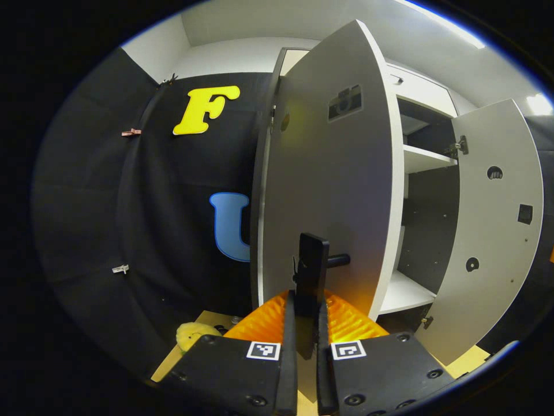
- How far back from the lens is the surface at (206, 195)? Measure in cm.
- The depth of the surface at (206, 195) is 23.3 centimeters.
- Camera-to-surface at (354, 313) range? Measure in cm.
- The surface at (354, 313) sits 8.2 centimeters from the camera.
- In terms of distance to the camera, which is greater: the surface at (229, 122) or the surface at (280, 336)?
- Of the pair the surface at (229, 122) and the surface at (280, 336), the one farther out is the surface at (229, 122).
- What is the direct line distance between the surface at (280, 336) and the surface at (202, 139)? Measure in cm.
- The direct distance between the surface at (280, 336) and the surface at (202, 139) works out to 26.2 centimeters.
